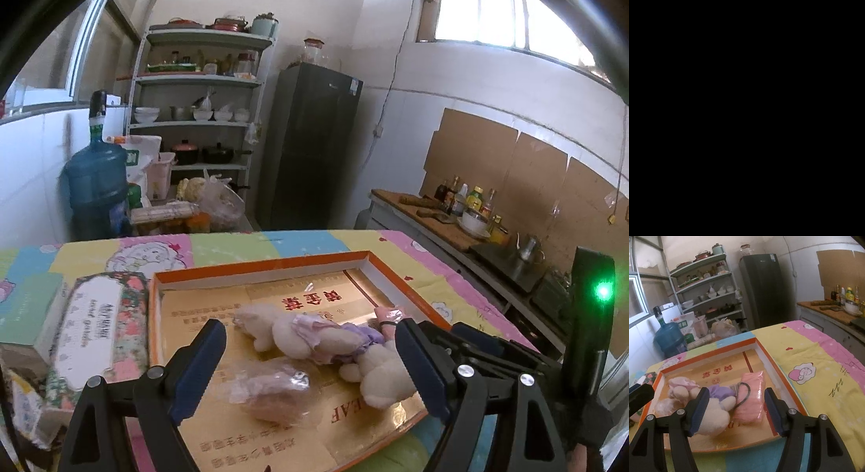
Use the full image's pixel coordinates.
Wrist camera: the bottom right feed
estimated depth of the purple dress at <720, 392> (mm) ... 163
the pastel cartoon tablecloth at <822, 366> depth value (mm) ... 193
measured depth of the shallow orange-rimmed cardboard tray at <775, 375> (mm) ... 194
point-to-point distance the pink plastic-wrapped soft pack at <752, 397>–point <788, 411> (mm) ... 90
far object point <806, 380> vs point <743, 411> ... point <806, 380>
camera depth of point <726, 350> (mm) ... 281
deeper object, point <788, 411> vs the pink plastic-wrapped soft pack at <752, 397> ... pink plastic-wrapped soft pack at <752, 397>
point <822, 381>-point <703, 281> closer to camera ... point <822, 381>
